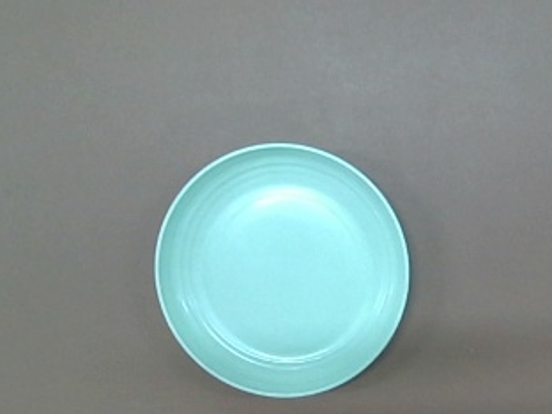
Set the gripper width for the blue plate at [282, 257]: how wide is it? -> Somewhere near 19 centimetres.
